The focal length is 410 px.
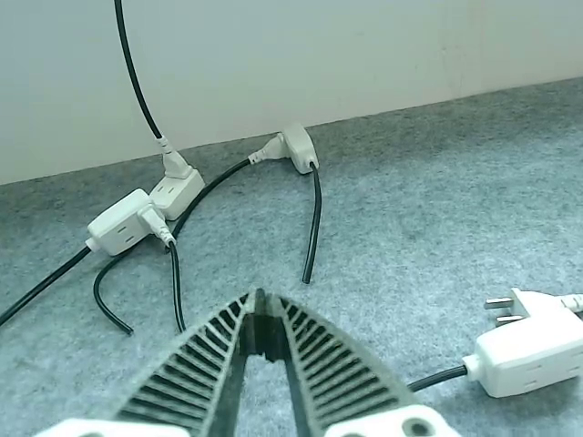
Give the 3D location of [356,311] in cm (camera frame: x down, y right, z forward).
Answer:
(5.5, 3.2, 24.5)

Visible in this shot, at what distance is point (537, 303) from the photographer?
217 mm

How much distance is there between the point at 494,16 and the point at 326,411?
0.435 meters

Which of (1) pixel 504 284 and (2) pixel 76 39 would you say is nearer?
(1) pixel 504 284

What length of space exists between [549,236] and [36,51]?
446 millimetres

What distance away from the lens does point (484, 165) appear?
1.127ft

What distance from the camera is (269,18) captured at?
0.378 meters

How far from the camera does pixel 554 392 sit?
0.634ft

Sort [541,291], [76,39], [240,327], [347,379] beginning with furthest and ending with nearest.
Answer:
[76,39] → [541,291] → [240,327] → [347,379]

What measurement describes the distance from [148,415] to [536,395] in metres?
0.185

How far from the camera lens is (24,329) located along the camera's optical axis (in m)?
0.274

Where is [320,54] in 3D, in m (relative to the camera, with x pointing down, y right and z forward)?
(-0.161, 0.018, 0.403)

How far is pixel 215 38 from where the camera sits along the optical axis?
383mm

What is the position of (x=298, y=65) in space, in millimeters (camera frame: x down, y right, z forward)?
(-152, -4, 407)

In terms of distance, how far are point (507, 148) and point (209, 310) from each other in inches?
11.10

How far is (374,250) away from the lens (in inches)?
11.14

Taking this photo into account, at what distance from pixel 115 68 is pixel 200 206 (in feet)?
0.527

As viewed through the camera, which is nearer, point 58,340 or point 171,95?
point 58,340

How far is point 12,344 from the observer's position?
10.42 inches

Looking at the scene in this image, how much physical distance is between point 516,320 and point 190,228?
9.41 inches

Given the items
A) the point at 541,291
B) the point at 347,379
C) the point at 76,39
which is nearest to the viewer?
the point at 347,379

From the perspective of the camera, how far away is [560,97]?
1.354 ft

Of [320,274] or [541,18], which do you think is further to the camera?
[541,18]
